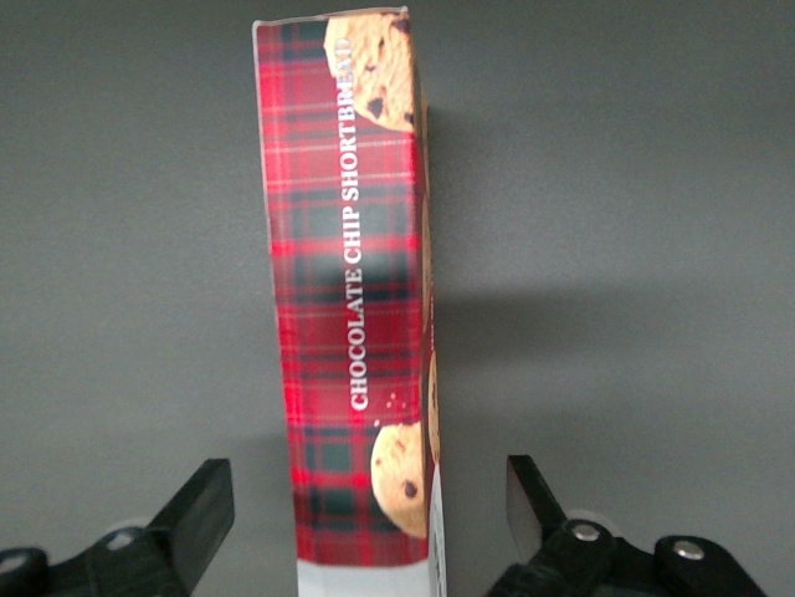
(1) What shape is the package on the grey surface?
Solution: It is a long, narrow rectangular box.
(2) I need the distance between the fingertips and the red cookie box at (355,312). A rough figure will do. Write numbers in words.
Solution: six centimetres
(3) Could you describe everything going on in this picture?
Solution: A red and dark plaid box labelled "CHOCOLATE CHIP SHORTBREAD" in white letters sits on a plain grey surface, with cookies pictured on its side. Two black gripper fingers reach in from the bottom left and bottom right corners. The box casts a soft shadow to its right.
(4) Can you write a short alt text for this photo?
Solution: A red tartan box of chocolate chip shortbread on a plain grey surface, with black gripper fingers at the lower edges.
